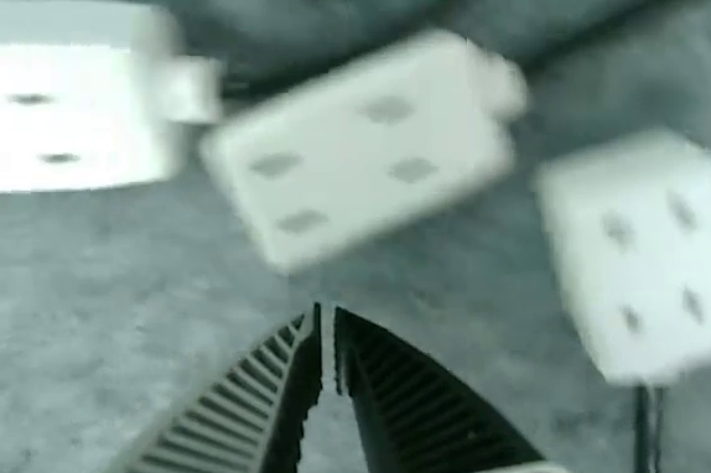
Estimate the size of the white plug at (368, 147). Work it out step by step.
Real span ≈ 6.0 cm
Endpoints: (236, 208), (521, 78)
Apparent span = sqrt((521 - 236)^2 + (208 - 78)^2) = 313 px
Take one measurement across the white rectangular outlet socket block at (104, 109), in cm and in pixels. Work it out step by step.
Real span ≈ 3.3 cm
Endpoints: (104, 0), (104, 187)
Apparent span = 187 - 0 = 187 px
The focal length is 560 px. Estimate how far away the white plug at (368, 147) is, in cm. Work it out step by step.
Distance from the camera = focal length * real span / apparent span = 560 * 6.0 / 313 = 10.7 cm
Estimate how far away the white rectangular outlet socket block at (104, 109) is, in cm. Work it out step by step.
Distance from the camera = focal length * real span / apparent span = 560 * 3.3 / 187 = 9.9 cm
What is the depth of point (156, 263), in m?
0.128
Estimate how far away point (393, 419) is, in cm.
9.0
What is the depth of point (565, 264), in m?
0.123
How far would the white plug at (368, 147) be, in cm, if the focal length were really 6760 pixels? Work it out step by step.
Distance from the camera = focal length * real span / apparent span = 6760 * 6.0 / 313 = 129.6 cm
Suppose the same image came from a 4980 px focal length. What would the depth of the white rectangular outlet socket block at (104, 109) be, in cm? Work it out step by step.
Distance from the camera = focal length * real span / apparent span = 4980 * 3.3 / 187 = 87.9 cm
